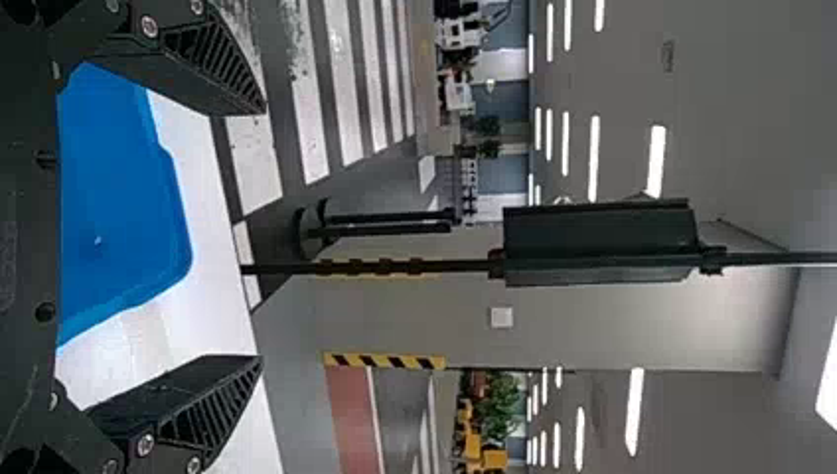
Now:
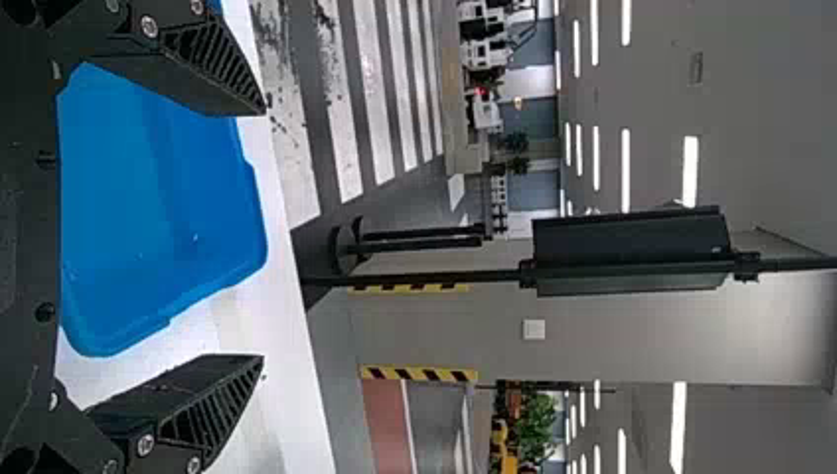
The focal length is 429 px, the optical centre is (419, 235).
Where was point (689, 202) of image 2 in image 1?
[655, 192]
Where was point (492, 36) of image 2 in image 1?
[466, 16]
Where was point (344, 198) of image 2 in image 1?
[308, 180]
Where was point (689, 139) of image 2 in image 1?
[657, 129]
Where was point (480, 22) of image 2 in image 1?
[455, 0]
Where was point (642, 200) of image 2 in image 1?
[608, 186]
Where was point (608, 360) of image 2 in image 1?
[572, 348]
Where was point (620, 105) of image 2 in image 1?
[593, 91]
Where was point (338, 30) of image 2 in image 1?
[304, 0]
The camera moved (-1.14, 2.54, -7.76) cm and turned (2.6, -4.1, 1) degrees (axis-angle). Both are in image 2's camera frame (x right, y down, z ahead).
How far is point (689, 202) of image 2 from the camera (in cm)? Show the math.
In image 1: (655, 192)
Lens distortion: small
Corrected for the turn = (655, 192) rotated by (-2.6, 4.1, -1) degrees = (695, 206)
Disparity in x = 695 − 689 = 6 px, too small to triangulate
Depth by eye ≈ 390.2 cm
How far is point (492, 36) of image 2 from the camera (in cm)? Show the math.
In image 1: (466, 16)
Lens distortion: small
Corrected for the turn = (466, 16) rotated by (-2.6, 4.1, -1) degrees = (492, 37)
Disparity in y = 37 − 36 = 1 px, too small to triangulate
Depth by eye ≈ 936.5 cm
